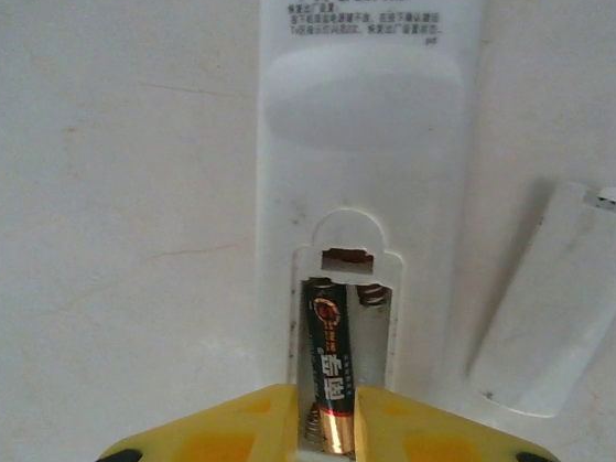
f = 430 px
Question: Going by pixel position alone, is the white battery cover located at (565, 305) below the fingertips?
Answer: no

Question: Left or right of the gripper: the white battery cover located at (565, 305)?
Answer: right

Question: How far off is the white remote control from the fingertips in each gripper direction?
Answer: 0.008 m to the right; 0.053 m up; 0.026 m forward

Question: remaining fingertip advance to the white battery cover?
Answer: 0.019 m

